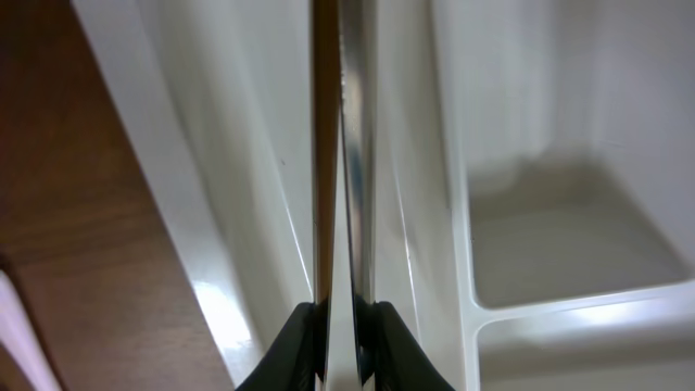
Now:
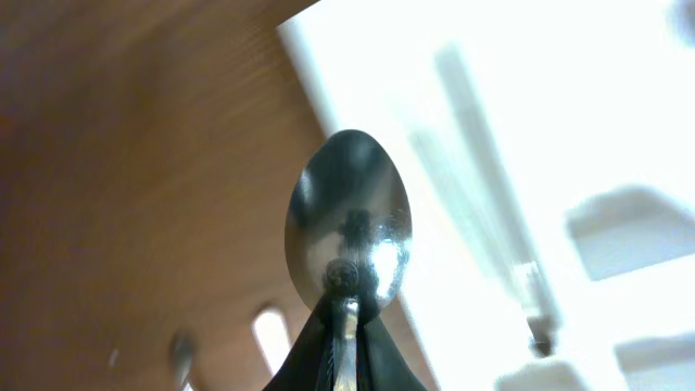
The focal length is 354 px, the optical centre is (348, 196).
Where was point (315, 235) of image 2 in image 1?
moved
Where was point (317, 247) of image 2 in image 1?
moved
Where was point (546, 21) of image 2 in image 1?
out of view
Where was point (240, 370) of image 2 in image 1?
out of view
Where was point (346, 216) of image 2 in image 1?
moved
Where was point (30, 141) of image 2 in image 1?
out of view
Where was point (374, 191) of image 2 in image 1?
moved
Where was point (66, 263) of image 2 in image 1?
out of view
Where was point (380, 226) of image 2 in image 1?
moved
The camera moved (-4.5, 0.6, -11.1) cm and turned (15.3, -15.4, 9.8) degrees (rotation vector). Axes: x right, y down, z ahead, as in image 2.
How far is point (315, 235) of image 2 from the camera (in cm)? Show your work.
In image 1: it moved, so can't triangulate
Estimated depth ≈ 8.1 cm
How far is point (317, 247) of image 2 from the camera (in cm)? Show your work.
In image 1: it moved, so can't triangulate
Estimated depth ≈ 8.0 cm
